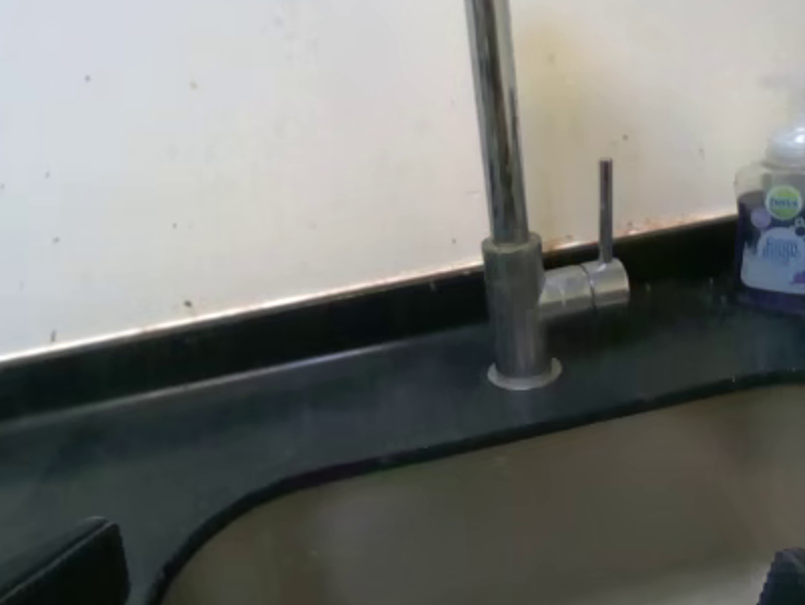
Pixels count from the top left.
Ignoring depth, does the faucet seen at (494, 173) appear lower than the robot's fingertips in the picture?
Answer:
no
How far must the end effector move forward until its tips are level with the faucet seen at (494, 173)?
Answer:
approx. 22.7 cm
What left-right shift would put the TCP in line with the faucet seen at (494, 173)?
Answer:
right: 0.7 cm
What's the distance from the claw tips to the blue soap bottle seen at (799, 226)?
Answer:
approx. 30.5 cm
